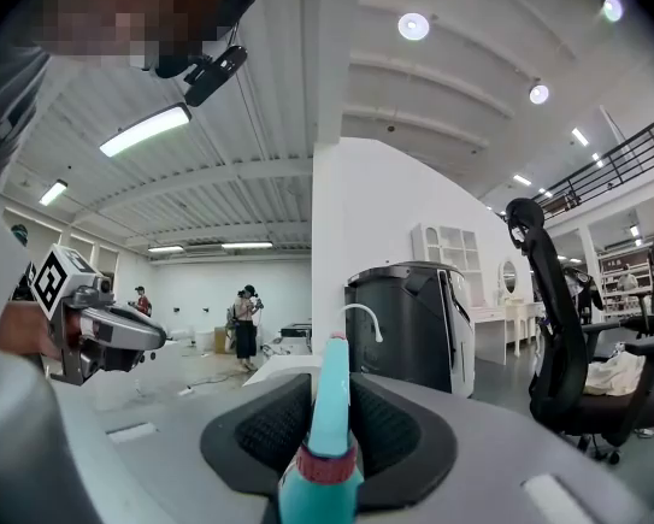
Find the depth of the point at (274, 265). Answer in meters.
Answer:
4.936 m
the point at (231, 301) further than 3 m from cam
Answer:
yes
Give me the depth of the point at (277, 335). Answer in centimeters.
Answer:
453.3 cm
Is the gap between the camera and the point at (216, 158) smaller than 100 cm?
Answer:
no
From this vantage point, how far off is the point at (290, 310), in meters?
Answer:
4.679 m
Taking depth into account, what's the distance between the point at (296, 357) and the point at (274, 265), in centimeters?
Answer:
405.6 cm
